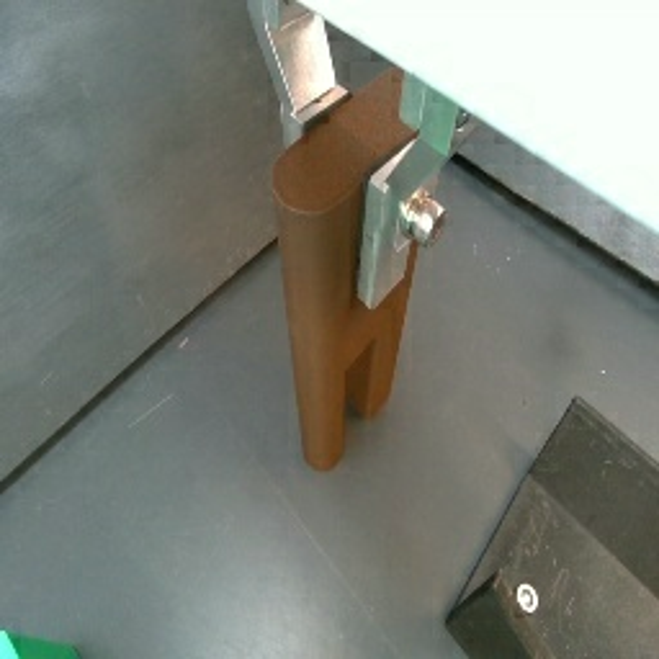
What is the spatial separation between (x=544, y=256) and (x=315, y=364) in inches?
8.73

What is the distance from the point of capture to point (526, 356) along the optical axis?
26.0 centimetres

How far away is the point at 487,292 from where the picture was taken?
0.934ft

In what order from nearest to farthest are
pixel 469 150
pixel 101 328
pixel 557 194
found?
pixel 101 328, pixel 557 194, pixel 469 150

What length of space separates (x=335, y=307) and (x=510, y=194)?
247mm

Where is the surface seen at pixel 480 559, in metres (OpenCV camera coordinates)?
(0.080, 0.087, 0.203)

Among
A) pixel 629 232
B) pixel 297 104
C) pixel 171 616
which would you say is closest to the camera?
pixel 297 104

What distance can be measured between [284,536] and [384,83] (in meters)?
0.17

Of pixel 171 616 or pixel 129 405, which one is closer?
pixel 171 616

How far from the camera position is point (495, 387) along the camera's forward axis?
25.2cm

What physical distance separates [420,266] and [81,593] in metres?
0.26

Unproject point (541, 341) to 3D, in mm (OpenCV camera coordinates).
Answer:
(145, 4, 265)

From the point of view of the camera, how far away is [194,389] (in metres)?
0.26

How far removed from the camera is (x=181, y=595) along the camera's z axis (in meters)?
0.21

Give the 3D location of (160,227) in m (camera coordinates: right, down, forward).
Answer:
(-0.106, -0.052, 0.265)

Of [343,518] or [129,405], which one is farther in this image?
[129,405]

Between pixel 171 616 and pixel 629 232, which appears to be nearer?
pixel 171 616

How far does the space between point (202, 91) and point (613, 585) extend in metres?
0.32

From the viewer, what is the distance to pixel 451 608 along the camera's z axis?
0.20 metres

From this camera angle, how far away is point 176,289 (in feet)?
0.89

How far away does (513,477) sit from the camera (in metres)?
0.23

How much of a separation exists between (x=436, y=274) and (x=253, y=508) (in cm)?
17.5

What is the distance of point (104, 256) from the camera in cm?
24.9
